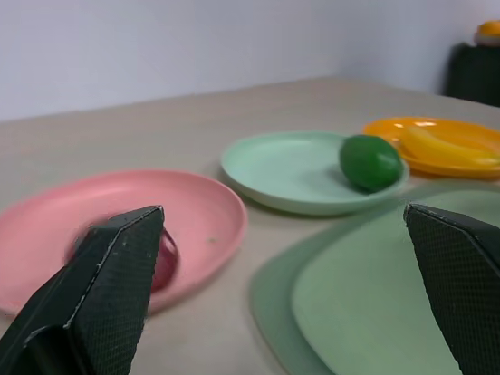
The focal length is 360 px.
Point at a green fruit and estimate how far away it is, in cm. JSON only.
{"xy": [370, 162], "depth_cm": 33.9}
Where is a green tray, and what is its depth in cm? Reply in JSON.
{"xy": [274, 282], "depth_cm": 23.9}
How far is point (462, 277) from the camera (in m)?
0.076
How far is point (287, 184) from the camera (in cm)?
37.2
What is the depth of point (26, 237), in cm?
28.4
